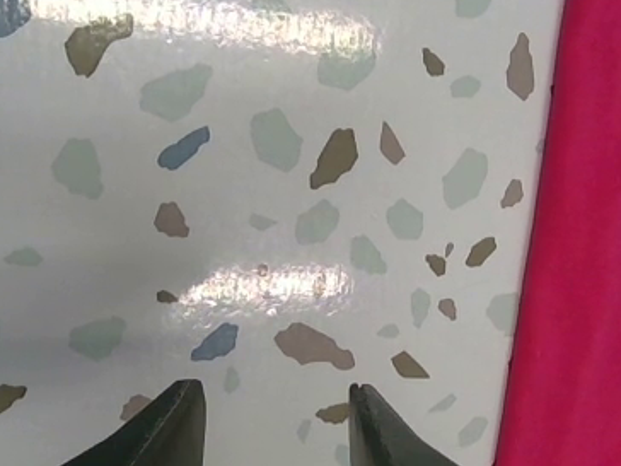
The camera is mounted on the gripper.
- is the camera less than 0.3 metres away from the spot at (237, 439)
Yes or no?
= yes
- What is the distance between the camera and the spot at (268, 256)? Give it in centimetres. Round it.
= 20
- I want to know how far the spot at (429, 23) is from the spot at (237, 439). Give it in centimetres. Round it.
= 14
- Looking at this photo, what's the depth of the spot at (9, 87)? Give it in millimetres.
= 160
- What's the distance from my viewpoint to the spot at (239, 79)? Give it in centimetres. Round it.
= 18
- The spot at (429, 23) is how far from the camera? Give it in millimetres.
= 206
